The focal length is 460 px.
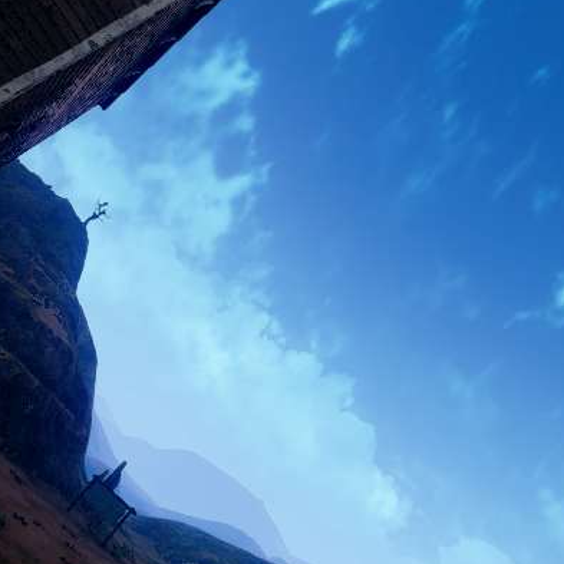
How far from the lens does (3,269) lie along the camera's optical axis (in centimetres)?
3071

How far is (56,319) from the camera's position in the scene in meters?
33.5

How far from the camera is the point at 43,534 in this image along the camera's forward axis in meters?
12.5

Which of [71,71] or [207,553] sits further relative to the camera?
[207,553]

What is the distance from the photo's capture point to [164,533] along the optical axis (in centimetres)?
4931

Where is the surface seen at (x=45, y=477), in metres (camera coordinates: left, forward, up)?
(13.47, 23.87, -11.14)

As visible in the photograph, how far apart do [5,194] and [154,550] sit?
3824 cm

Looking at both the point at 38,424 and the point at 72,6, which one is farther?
the point at 38,424

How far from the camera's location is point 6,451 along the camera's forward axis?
19993mm

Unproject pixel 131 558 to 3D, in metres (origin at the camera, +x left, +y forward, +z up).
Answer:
(8.82, 24.52, -16.25)

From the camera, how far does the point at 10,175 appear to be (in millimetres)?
46454

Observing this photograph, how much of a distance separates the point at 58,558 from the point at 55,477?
637 inches

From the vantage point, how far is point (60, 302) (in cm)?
3734

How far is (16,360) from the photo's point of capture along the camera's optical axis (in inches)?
933

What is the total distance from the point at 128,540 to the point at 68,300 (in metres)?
21.9

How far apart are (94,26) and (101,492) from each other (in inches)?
876

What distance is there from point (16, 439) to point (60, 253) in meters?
28.8

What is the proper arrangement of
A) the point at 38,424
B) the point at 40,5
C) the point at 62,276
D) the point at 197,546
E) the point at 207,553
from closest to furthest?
the point at 40,5, the point at 38,424, the point at 62,276, the point at 207,553, the point at 197,546

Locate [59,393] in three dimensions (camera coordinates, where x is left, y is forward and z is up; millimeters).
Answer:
(14310, 27584, -7267)

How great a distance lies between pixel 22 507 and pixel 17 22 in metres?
13.8

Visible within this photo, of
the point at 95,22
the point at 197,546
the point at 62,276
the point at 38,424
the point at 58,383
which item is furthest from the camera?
the point at 197,546

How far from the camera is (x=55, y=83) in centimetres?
828

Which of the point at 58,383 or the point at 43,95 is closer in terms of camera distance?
the point at 43,95
